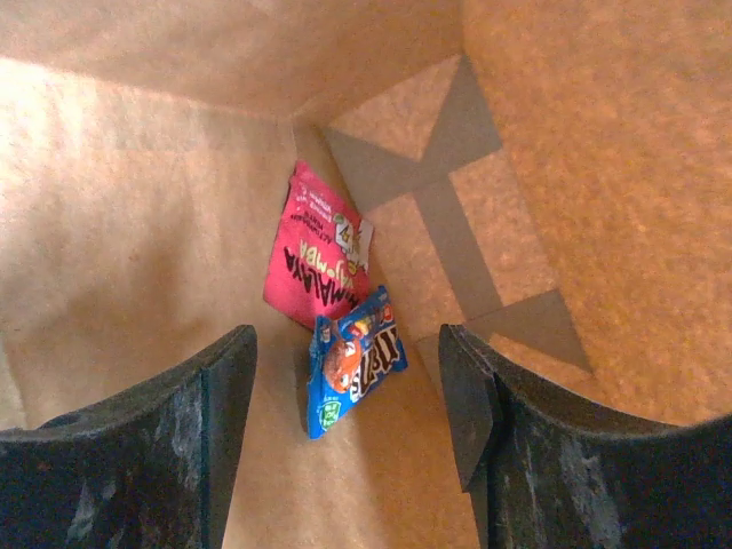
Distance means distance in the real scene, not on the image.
Please estimate how far the point at x=121, y=531 lies from the point at x=575, y=407.
Answer: about 3.0 in
More than 8 in between the camera and the point at x=166, y=380?
Answer: no
Tell me the distance between the point at x=477, y=405 and the point at x=527, y=525.
Answer: about 1.2 in
Work out how far the point at x=575, y=407 is from the camera's viewpoint.
Answer: about 3.1 in
